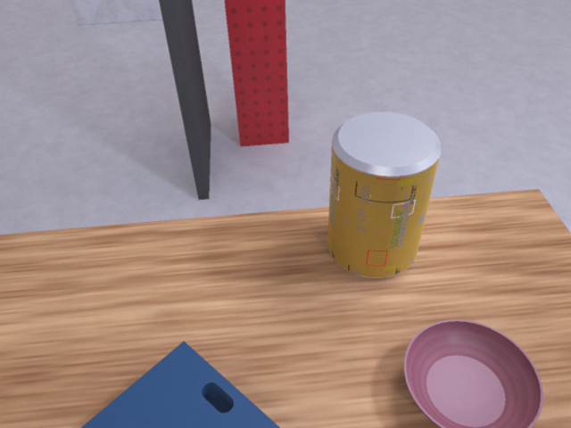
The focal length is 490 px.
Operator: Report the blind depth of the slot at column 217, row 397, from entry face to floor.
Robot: 10mm
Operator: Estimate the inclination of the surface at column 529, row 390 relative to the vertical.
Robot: 38 degrees
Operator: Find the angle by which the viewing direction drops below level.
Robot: 43 degrees
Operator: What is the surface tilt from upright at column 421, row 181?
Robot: 0 degrees
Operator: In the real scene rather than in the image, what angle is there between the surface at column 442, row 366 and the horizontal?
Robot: 0 degrees
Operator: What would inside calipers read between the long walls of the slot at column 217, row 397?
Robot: 11mm
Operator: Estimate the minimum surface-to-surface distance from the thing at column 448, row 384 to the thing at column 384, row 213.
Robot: 58mm
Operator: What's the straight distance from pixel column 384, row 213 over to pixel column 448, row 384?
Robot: 119mm
